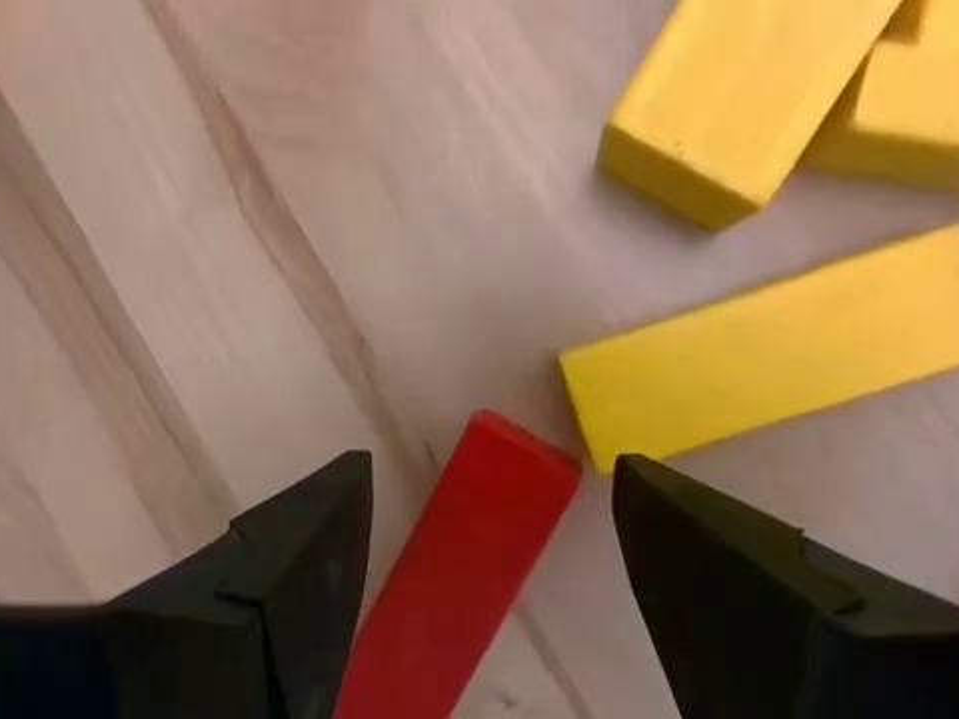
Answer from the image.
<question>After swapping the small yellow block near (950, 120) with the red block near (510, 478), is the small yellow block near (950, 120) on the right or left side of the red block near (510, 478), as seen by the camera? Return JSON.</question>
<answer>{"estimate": "left"}</answer>
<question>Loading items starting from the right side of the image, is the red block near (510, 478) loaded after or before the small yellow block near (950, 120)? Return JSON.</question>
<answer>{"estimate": "after"}</answer>
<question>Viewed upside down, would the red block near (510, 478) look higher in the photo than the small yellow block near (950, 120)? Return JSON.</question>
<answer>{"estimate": "yes"}</answer>
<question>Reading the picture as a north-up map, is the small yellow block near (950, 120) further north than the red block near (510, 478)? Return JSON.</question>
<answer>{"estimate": "yes"}</answer>
